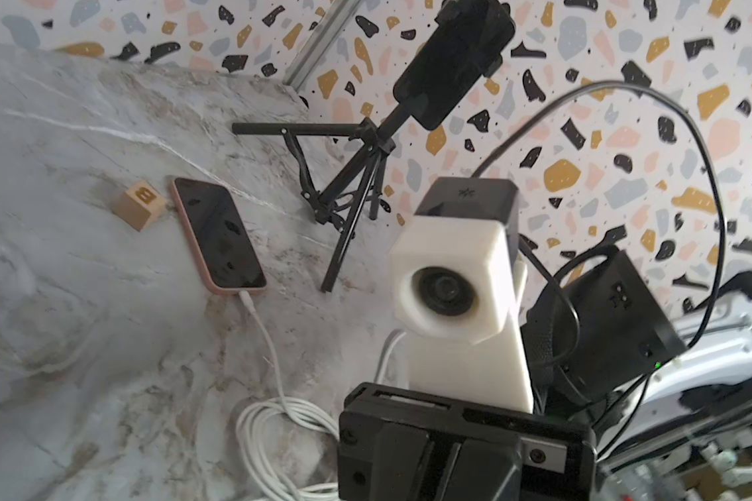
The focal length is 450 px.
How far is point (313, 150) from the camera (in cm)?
80.3
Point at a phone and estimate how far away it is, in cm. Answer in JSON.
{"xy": [220, 242], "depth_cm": 51.1}
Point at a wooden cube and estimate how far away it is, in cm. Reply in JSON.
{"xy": [141, 203], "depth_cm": 43.4}
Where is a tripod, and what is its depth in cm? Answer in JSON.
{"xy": [335, 203], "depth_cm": 70.3}
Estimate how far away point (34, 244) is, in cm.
36.9
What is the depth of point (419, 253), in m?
0.126
